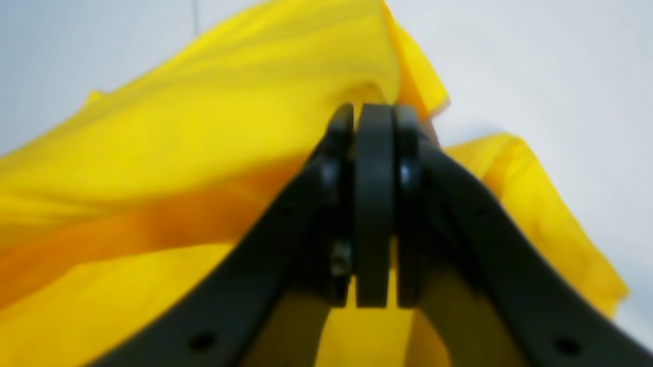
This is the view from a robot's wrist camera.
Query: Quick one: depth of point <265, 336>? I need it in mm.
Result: 64 millimetres.
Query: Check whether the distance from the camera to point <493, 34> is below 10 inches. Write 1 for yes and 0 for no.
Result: 1
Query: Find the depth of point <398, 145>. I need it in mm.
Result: 97 millimetres.
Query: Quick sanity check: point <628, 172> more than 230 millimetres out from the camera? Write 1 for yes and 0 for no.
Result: 0
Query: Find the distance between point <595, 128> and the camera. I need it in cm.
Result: 17.1 centimetres.
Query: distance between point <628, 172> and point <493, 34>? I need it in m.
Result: 0.081 metres.
